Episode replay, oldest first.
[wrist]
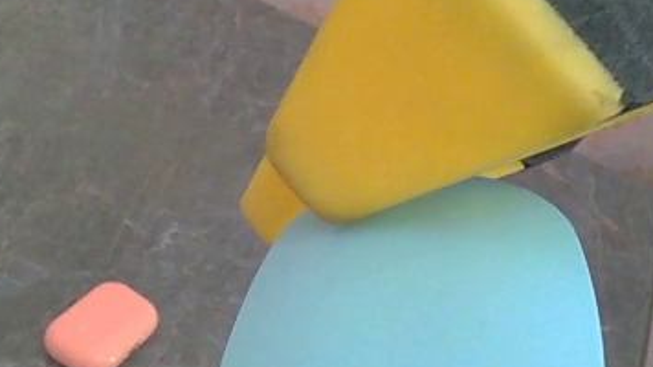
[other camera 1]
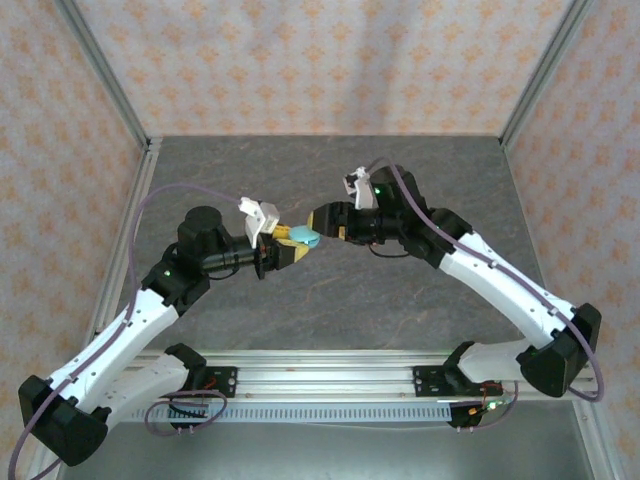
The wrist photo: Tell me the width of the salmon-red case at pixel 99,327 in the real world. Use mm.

58 millimeters.

